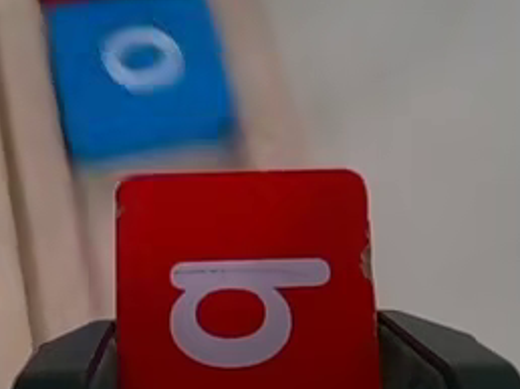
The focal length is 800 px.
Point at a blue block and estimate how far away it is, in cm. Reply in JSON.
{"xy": [140, 75], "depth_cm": 14.8}
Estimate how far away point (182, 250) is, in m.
0.101
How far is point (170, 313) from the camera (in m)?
0.098
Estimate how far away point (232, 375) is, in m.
0.095
